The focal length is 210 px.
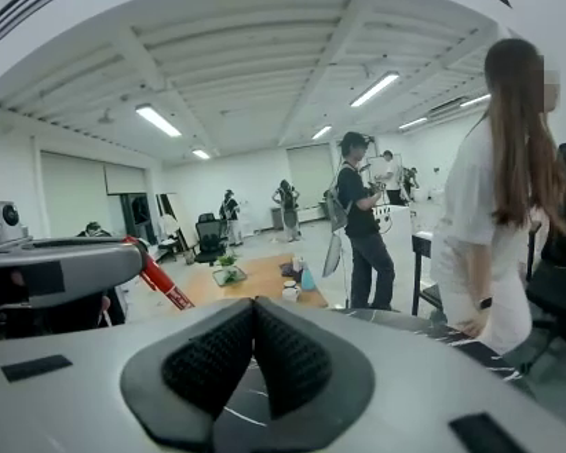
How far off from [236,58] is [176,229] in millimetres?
4594

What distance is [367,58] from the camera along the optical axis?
2163 millimetres

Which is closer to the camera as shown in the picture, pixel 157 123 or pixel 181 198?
pixel 157 123

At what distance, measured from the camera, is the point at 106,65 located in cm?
116.3

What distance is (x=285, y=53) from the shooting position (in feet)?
6.02

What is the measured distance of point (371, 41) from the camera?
179.2 centimetres

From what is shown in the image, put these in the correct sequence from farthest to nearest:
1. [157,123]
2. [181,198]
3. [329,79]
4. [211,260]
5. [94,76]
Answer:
[181,198] > [211,260] > [329,79] > [157,123] > [94,76]

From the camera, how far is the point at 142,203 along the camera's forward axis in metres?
4.71

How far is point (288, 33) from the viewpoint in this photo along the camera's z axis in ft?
4.96

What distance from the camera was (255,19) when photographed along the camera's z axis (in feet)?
4.08

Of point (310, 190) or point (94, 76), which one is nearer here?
point (94, 76)

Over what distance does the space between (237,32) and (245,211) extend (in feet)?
14.37

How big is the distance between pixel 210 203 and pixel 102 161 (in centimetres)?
281.5

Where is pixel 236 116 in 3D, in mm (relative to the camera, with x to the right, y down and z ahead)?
(-850, -2067, 3478)

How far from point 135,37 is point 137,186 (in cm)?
436.1

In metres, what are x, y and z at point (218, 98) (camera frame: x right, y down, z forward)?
(-0.923, -1.881, 2.588)

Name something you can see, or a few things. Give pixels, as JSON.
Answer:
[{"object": "pen", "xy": [156, 276]}]

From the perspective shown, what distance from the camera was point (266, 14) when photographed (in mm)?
1205
